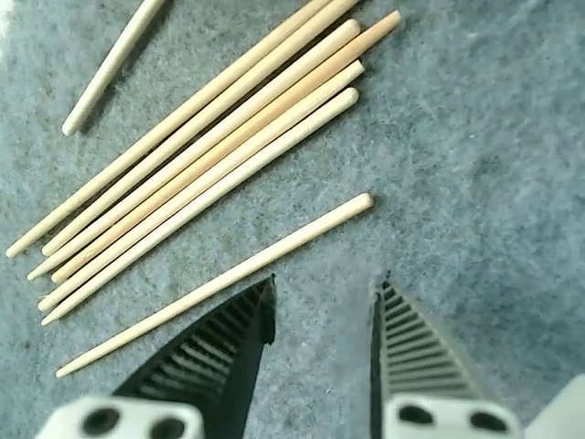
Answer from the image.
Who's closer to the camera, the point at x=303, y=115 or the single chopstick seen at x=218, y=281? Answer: The point at x=303, y=115
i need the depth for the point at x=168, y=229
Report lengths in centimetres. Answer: 17.8 centimetres
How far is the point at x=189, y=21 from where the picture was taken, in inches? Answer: 6.0 inches
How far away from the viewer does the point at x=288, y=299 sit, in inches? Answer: 6.8 inches
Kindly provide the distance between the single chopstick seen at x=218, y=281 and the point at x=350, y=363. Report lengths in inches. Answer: 2.6 inches
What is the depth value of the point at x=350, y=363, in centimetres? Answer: 17.1 centimetres
